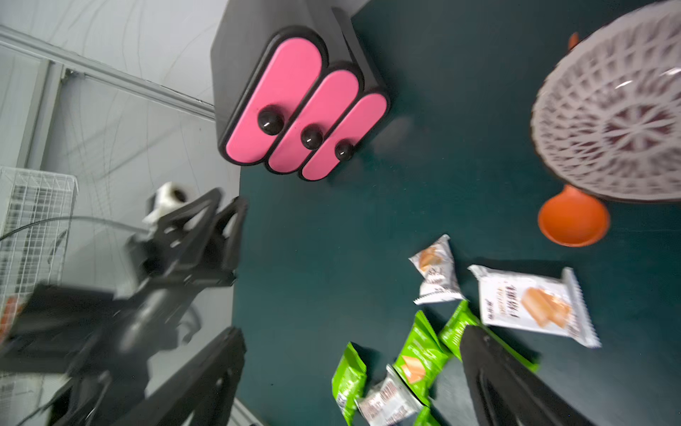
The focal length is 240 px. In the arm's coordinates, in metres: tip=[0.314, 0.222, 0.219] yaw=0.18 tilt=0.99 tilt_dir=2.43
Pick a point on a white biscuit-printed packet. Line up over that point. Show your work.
White biscuit-printed packet: pixel (433, 261)
Spot straight below the gripper: (486, 302)
Error right in the image ≈ -0.042 m
Error up in the image ≈ 0.037 m
Image right, in the arm's axes = (cos(yaw), sin(yaw)) = (cos(0.18), sin(0.18)) = (0.984, 0.179)
Image up, in the arm's axes = (-sin(yaw), cos(yaw)) = (-0.179, 0.984)
Move = error right × image right + error up × image up = -0.042 × (0.984, 0.179) + 0.037 × (-0.179, 0.984) = (-0.048, 0.029) m
Goal = tip + move = (0.314, 0.222) + (-0.048, 0.029) = (0.266, 0.251) m
Length of the move = √((-0.048)² + 0.029²) = 0.056 m
Lined up already (within 0.02 m)? 0.056 ≥ 0.02, so no
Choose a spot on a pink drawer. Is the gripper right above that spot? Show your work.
Pink drawer: pixel (334, 95)
Spot straight below the gripper: (486, 302)
Error right in the image ≈ -0.122 m
Error up in the image ≈ 0.230 m
Image right, in the arm's axes = (cos(yaw), sin(yaw)) = (cos(0.18), sin(0.18)) = (0.984, 0.179)
Image up, in the arm's axes = (-sin(yaw), cos(yaw)) = (-0.179, 0.984)
Move = error right × image right + error up × image up = -0.122 × (0.984, 0.179) + 0.230 × (-0.179, 0.984) = (-0.161, 0.204) m
Goal = tip + move = (0.314, 0.222) + (-0.161, 0.204) = (0.153, 0.426) m
Length of the move = √((-0.161)² + 0.204²) = 0.260 m
Lined up (within 0.02 m)? 0.260 ≥ 0.02, so no
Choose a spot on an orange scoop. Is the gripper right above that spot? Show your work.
Orange scoop: pixel (573, 220)
Spot straight below the gripper: (486, 302)
Error right in the image ≈ 0.073 m
Error up in the image ≈ 0.066 m
Image right, in the arm's axes = (cos(yaw), sin(yaw)) = (cos(0.18), sin(0.18)) = (0.984, 0.179)
Image up, in the arm's axes = (-sin(yaw), cos(yaw)) = (-0.179, 0.984)
Move = error right × image right + error up × image up = 0.073 × (0.984, 0.179) + 0.066 × (-0.179, 0.984) = (0.060, 0.078) m
Goal = tip + move = (0.314, 0.222) + (0.060, 0.078) = (0.374, 0.300) m
Length of the move = √(0.060² + 0.078²) = 0.098 m
Lined up (within 0.02 m)? 0.098 ≥ 0.02, so no
